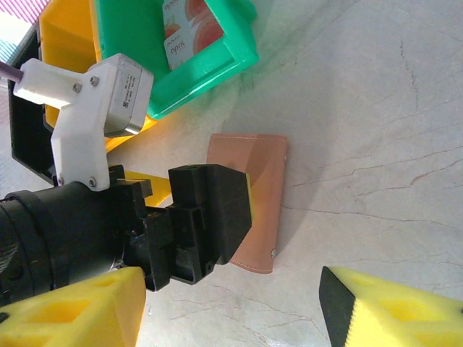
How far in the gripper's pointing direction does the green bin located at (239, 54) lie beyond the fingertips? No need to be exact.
6 inches

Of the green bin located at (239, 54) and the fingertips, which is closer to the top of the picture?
the green bin located at (239, 54)

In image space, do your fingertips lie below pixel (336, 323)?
no

